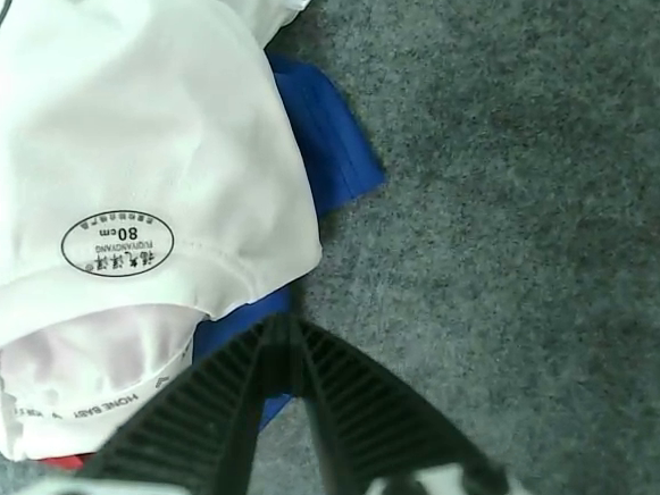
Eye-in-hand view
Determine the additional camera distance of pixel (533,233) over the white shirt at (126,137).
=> Roughly 86 mm.
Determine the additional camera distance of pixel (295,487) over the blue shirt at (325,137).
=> Roughly 38 mm.
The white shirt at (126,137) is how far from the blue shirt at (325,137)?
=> Roughly 93 mm.
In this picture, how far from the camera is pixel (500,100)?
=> Roughly 229 mm.
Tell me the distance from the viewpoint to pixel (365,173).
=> Roughly 226 mm.
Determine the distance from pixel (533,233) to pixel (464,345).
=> Roughly 62 mm.
